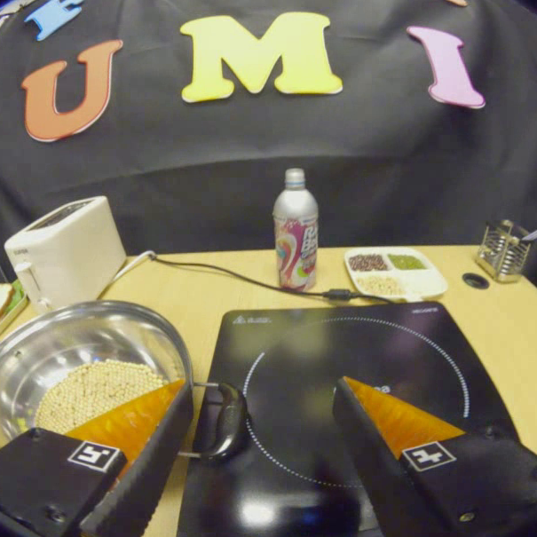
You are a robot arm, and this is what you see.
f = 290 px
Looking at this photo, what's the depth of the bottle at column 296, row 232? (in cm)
39.6 cm.

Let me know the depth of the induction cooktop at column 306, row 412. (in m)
0.206 m.

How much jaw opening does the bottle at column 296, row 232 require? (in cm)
6.4 cm.

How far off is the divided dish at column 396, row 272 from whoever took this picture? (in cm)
44.9 cm.

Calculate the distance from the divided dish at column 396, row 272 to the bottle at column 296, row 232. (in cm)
19.9 cm.

